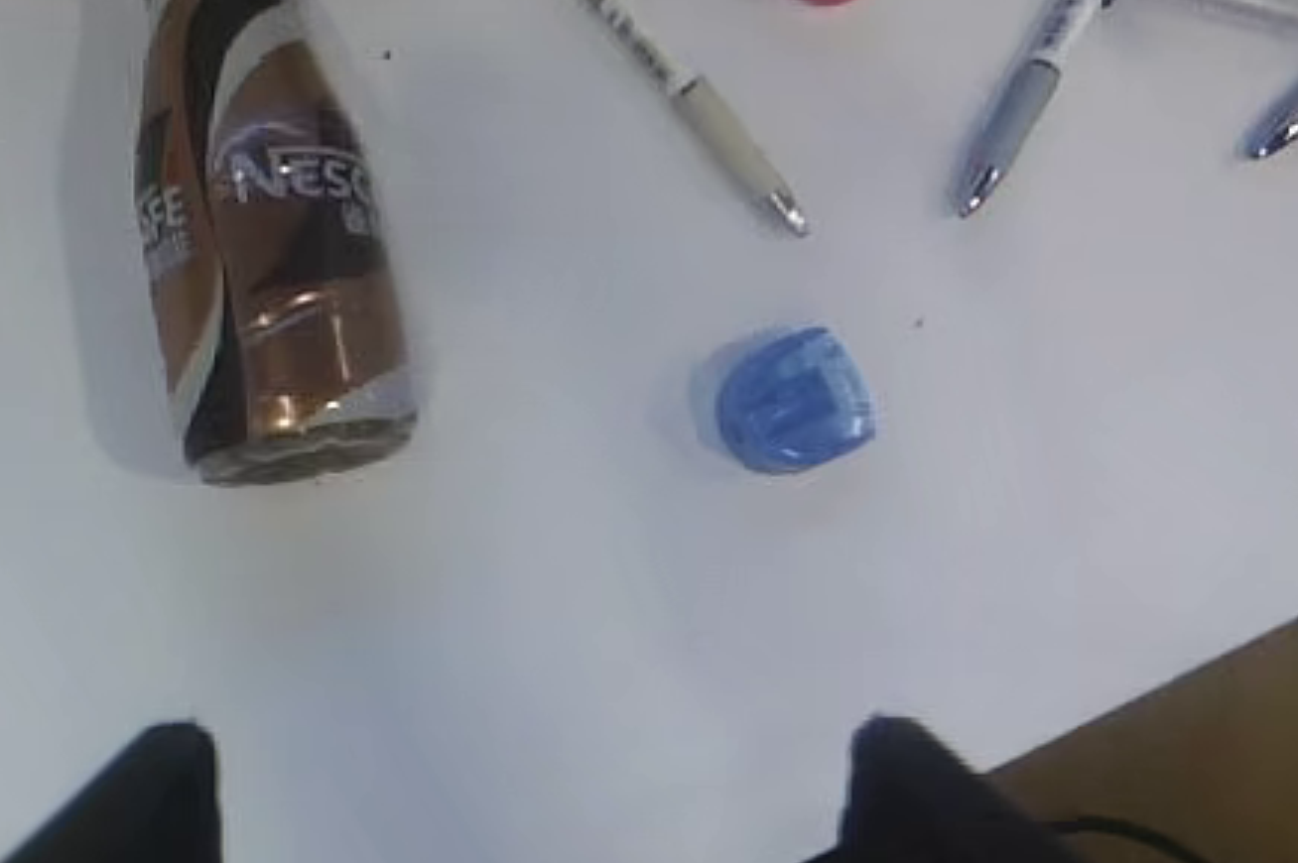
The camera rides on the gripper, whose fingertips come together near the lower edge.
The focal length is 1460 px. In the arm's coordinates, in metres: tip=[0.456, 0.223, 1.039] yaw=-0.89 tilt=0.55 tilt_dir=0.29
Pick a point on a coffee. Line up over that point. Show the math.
Coffee: pixel (254, 188)
Going straight down, the gripper lands at: (282, 701)
Error right in the picture ~ -0.015 m
Error up in the picture ~ 0.116 m
Picture right, in the arm's axes = (cos(yaw), sin(yaw)) = (cos(-0.89), sin(-0.89)) = (0.629, -0.777)
Picture up, in the arm's axes = (-sin(yaw), cos(yaw)) = (0.777, 0.629)
Move = error right * picture right + error up * picture up = -0.015 * (0.629, -0.777) + 0.116 * (0.777, 0.629) = (0.081, 0.085) m
Target = tip + move = (0.456, 0.223) + (0.081, 0.085) = (0.537, 0.308) m
Length of the move = sqrt(0.081**2 + 0.085**2) = 0.117 m
Lined up to begin with (within 0.02 m)? 0.117 >= 0.02, so no
